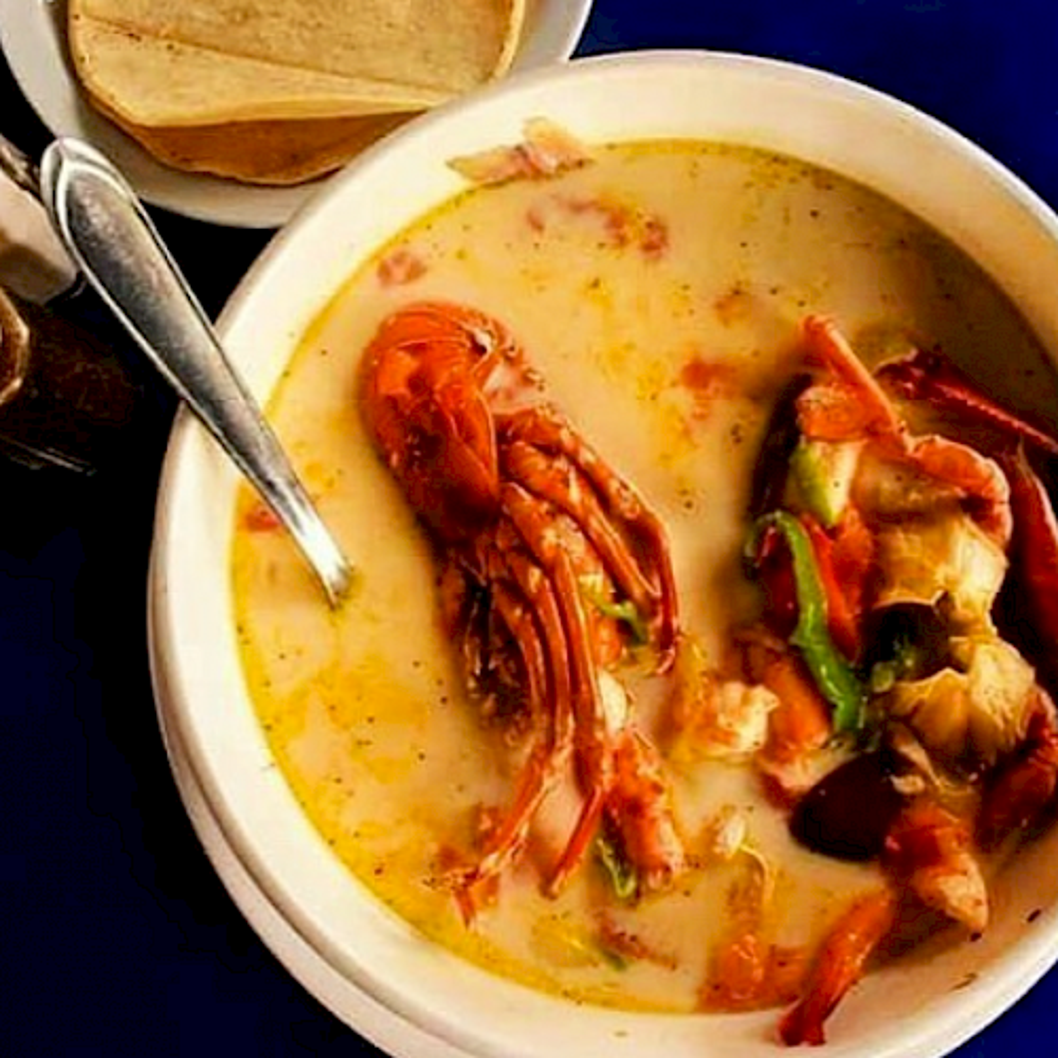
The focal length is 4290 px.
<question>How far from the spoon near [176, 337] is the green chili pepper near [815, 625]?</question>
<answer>15.6 cm.</answer>
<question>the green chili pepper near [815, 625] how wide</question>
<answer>0.9 cm.</answer>
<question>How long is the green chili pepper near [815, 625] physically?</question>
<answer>5.3 cm.</answer>
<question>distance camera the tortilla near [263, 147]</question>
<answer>102.9 cm.</answer>
